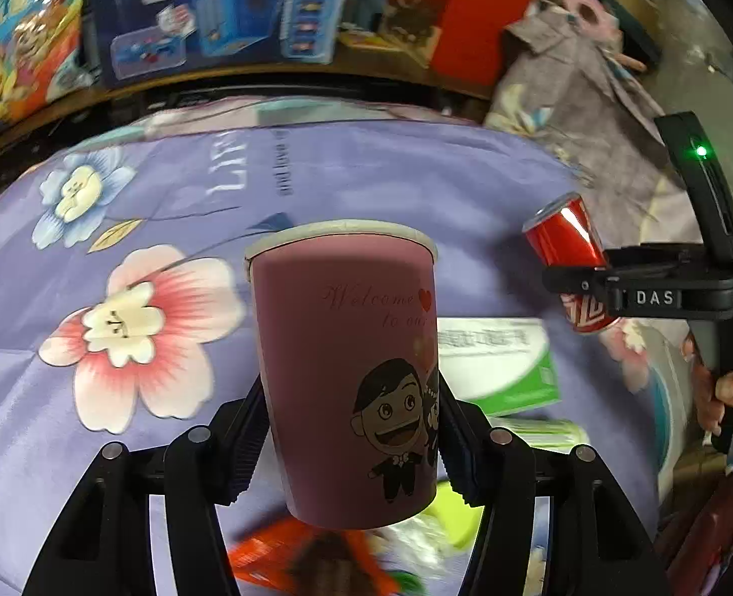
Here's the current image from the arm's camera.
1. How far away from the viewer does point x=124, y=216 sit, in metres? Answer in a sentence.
From where the picture was taken, point x=124, y=216 is about 0.216 metres away.
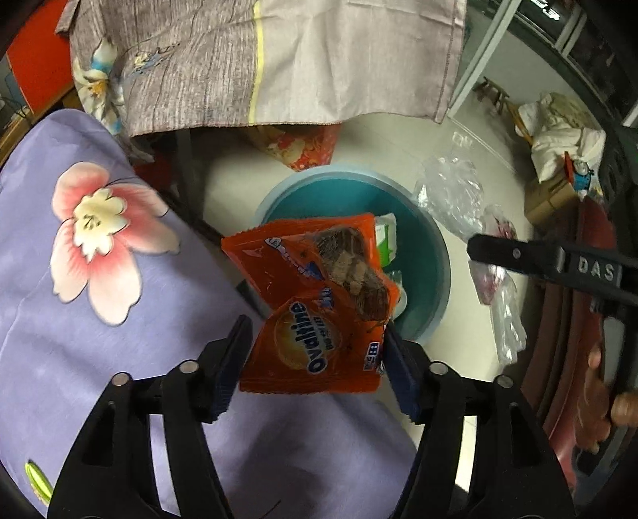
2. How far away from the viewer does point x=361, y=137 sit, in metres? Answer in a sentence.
From where the picture was taken, point x=361, y=137 is about 0.932 metres away.
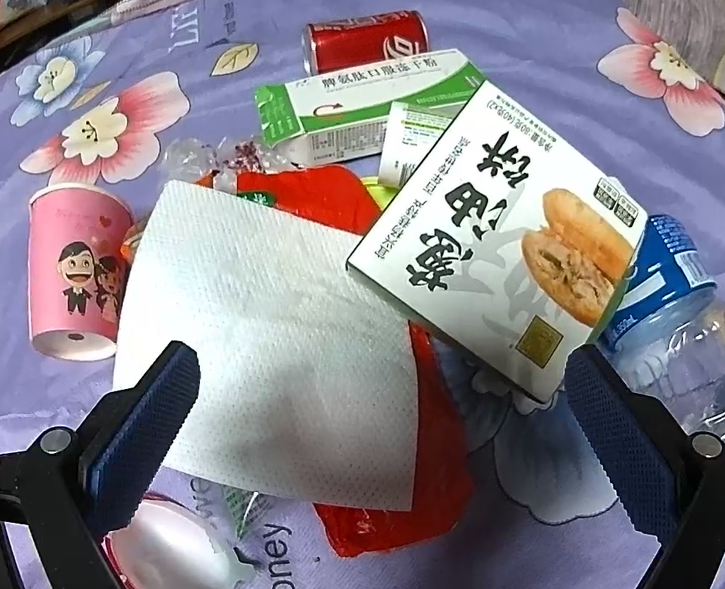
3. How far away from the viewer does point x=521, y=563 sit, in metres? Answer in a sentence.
From where the picture was taken, point x=521, y=563 is about 0.172 metres away.
